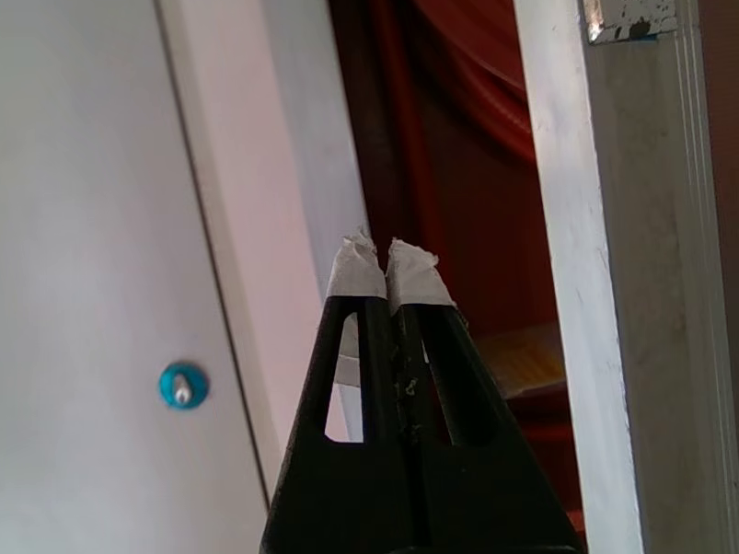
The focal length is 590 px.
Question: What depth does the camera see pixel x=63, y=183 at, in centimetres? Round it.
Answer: Along the camera's viewing axis, pixel x=63, y=183 is 58 cm out.

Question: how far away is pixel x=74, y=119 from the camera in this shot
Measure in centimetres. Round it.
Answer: Pixel x=74, y=119 has a depth from the camera of 57 cm.

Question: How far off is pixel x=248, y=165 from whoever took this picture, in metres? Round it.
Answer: In camera coordinates, pixel x=248, y=165 has a depth of 0.55 m.

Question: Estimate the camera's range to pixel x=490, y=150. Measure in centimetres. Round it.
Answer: Pixel x=490, y=150 appears at a camera distance of 52 cm.

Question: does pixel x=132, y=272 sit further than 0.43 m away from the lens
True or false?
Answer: True.

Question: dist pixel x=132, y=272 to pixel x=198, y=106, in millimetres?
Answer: Going straight from pixel x=132, y=272 to pixel x=198, y=106 covers 180 mm.

